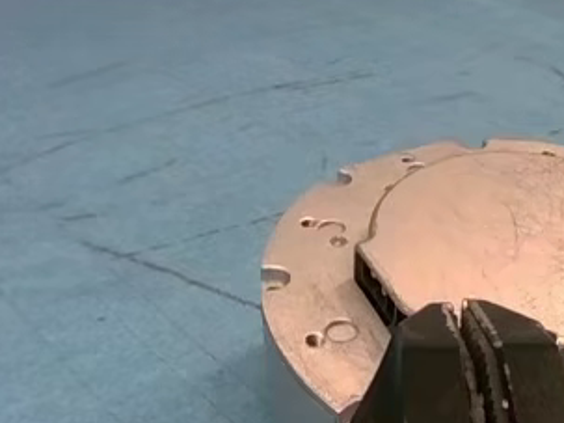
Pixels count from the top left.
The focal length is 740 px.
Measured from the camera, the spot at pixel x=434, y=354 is 3.1 in away.
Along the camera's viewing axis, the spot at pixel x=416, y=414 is 2.7 in out.
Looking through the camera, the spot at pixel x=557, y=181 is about 5.4 in away.
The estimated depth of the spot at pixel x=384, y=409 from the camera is 2.8 in.
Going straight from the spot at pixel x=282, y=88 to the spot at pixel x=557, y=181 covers 6.6 in.
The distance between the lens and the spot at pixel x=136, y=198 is 8.7 in.
